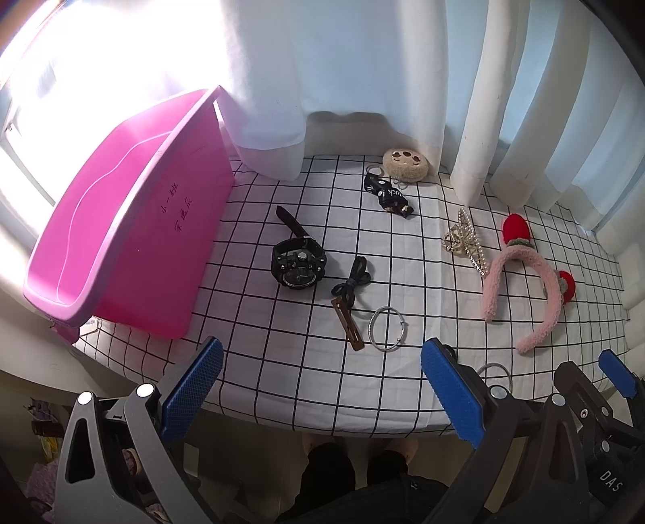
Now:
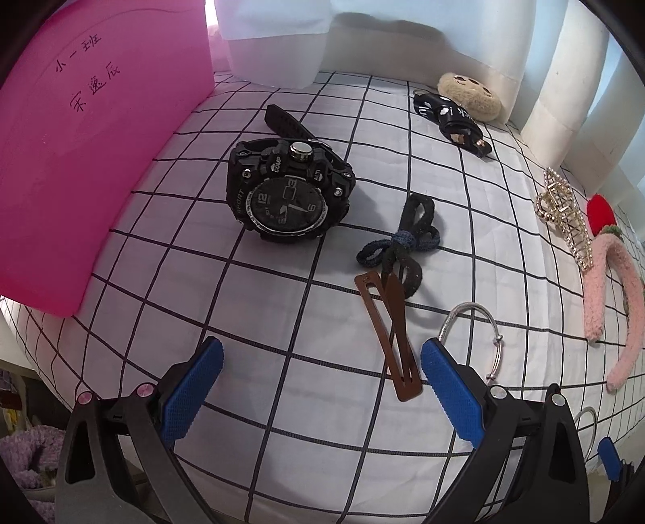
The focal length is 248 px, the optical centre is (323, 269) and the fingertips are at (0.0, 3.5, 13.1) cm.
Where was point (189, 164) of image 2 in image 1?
[238, 246]
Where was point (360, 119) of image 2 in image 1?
[331, 207]
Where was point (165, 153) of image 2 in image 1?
[219, 236]
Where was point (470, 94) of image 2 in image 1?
[402, 168]
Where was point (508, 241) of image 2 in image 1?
[414, 271]
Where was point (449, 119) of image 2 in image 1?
[383, 199]
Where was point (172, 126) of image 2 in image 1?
[218, 216]
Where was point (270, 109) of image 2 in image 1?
[279, 209]
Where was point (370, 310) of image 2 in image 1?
[338, 314]
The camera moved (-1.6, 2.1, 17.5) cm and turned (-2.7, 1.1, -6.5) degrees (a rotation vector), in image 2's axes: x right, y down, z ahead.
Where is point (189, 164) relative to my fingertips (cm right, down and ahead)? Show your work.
In image 1: (238, 246)
Lens distortion: too large to triangulate
Estimated depth ≈ 16.5 cm
Right of the camera ≈ -10.7 cm
Down from the camera ≈ -8.4 cm
Offset = (right, down, depth) - fingertips = (-10.7, -8.4, 16.5) - (0.0, 3.5, 13.1) = (-10.7, -11.9, 3.4) cm
Between the fingers? no
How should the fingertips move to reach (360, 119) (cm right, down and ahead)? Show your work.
In image 1: (331, 207)
Lens distortion: too large to triangulate
Estimated depth ≈ 18.6 cm
Right of the camera ≈ 3.3 cm
Down from the camera ≈ -13.0 cm
Offset = (right, down, depth) - fingertips = (3.3, -13.0, 18.6) - (0.0, 3.5, 13.1) = (3.3, -16.5, 5.5) cm
Between the fingers? no
